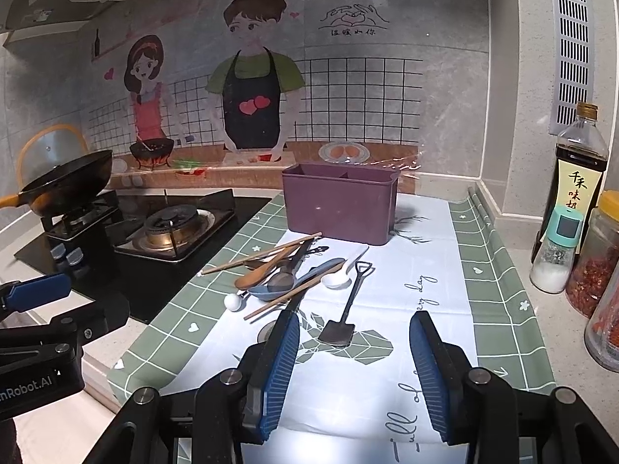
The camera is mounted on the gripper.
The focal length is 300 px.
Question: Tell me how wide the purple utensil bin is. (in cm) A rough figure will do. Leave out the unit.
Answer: 19

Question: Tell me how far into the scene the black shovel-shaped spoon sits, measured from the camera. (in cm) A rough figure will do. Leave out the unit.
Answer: 32

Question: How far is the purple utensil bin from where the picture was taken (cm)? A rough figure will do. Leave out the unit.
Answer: 47

